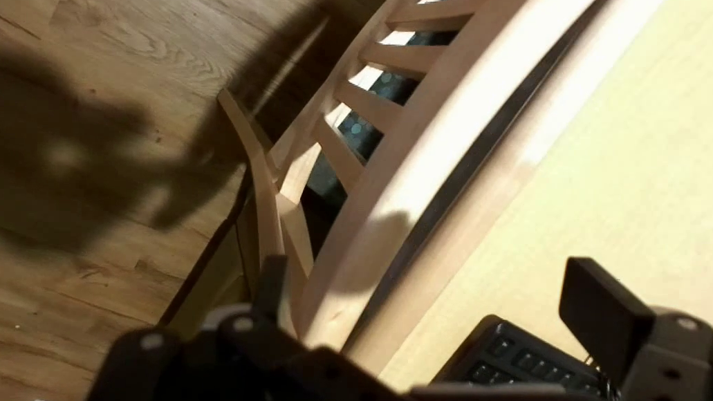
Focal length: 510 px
Question: What distance is the top rail at pixel (422, 168) from the camera at in cm? Round it.
Answer: 25 centimetres

Question: Tell me how far into the scene pixel (709, 162) sits, measured from the camera. Measure in cm. Round it.
Answer: 44 centimetres

Question: How far from pixel (699, 101) is the top rail at pixel (422, 168) in cm? Round it.
Answer: 30 centimetres

Question: What depth would a depth sensor at the camera report for pixel (23, 10) in cm? Round it.
Answer: 91 centimetres

Question: Range to pixel (699, 101) in cm? Round it.
Answer: 42 centimetres

Question: Less than 20 centimetres from the camera: is that where pixel (410, 280) is?
Answer: nope

Question: Say which is more distant from the camera: pixel (238, 235) or pixel (410, 144).
Answer: pixel (238, 235)

